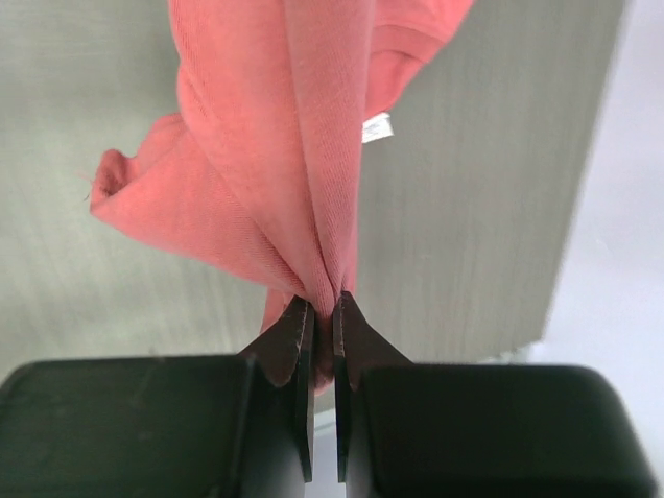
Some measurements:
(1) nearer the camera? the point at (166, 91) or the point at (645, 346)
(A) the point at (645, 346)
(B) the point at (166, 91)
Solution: B
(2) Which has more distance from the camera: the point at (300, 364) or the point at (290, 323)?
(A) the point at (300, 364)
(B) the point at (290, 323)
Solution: B
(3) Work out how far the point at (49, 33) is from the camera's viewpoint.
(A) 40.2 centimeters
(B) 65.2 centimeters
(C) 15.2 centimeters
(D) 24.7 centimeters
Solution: D
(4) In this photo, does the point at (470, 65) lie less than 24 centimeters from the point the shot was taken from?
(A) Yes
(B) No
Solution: B
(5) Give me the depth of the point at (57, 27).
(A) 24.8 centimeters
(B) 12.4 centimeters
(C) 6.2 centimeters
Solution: A
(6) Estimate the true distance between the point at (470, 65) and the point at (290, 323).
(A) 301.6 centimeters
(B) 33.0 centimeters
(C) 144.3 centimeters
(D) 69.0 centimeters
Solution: B
